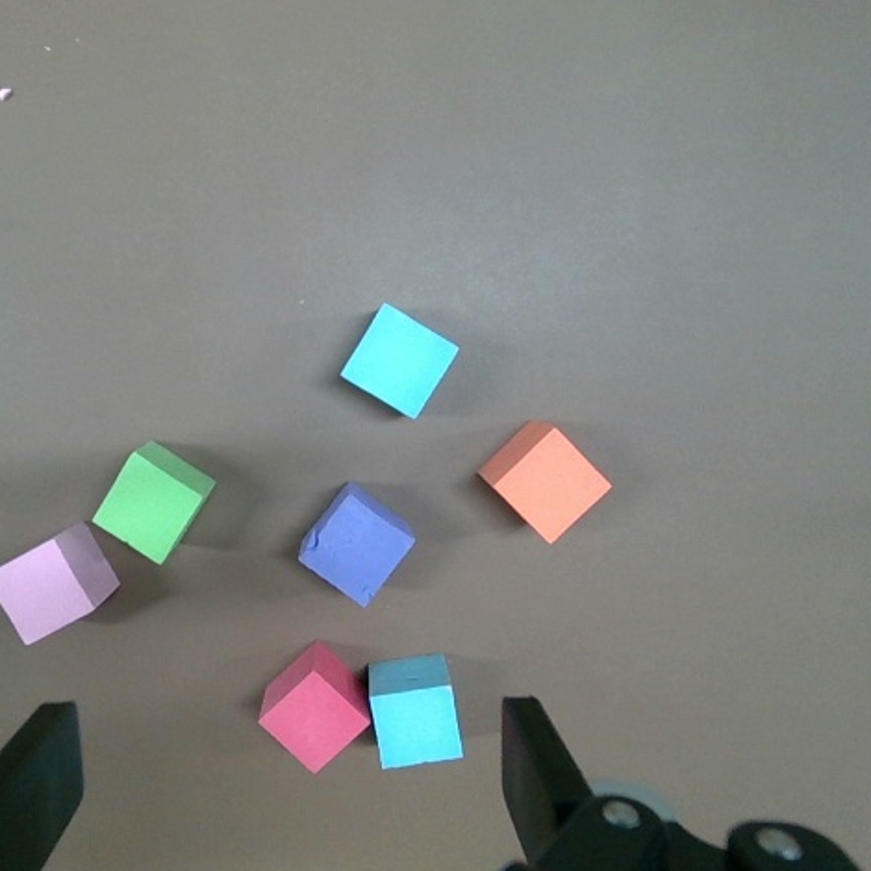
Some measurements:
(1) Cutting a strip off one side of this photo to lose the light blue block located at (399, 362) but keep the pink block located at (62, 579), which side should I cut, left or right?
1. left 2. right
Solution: 2. right
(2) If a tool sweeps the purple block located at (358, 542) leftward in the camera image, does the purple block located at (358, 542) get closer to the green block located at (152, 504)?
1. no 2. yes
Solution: 2. yes
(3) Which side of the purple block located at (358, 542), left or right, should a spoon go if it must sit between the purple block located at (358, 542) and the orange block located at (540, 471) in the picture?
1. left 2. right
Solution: 2. right
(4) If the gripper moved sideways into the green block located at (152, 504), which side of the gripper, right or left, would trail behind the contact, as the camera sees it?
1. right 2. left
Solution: 1. right
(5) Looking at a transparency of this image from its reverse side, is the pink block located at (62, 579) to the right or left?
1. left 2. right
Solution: 2. right
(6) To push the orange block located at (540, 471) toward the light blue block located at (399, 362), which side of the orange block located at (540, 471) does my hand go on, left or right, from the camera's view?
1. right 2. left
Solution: 1. right
